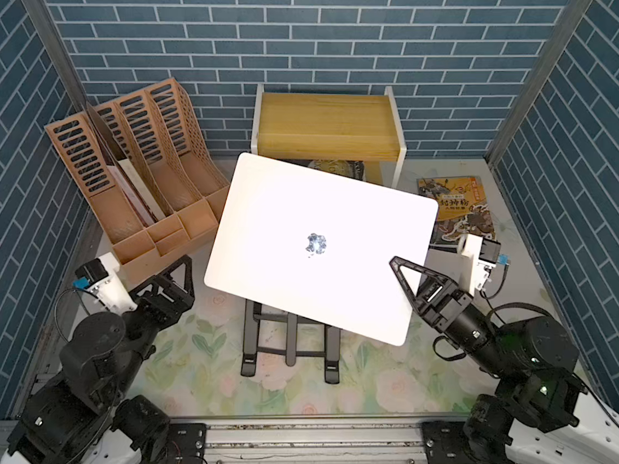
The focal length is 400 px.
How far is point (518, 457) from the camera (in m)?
0.62
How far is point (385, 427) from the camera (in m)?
0.79
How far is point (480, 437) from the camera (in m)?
0.66
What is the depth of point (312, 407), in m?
0.80
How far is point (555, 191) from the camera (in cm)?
99.0
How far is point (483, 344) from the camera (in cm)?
53.3
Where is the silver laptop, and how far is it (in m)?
(318, 246), 0.589 m
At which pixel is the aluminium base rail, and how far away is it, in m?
(400, 453), 0.753 m
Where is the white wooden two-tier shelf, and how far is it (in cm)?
(362, 134), 82.4 cm
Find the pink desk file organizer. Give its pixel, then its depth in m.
(151, 178), 1.023 m
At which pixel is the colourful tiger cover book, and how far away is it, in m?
(462, 210), 1.083 m
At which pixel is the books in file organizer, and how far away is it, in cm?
(147, 213), 93.8 cm
